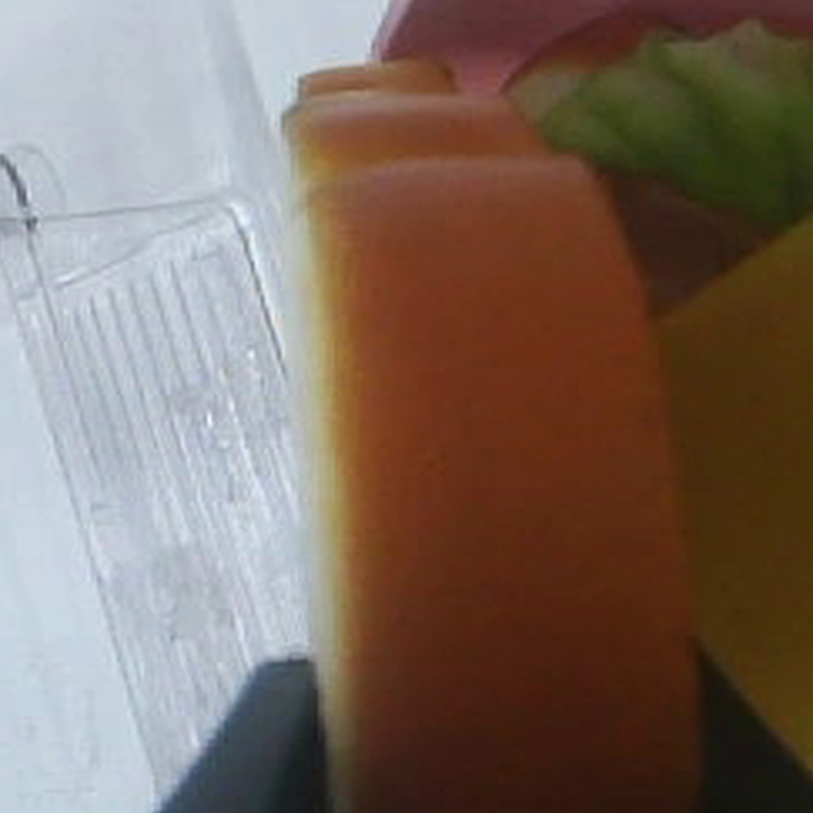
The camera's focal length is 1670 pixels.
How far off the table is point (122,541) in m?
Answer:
0.000
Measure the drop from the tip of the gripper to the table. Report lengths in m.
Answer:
0.100
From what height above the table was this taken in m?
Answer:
0.163
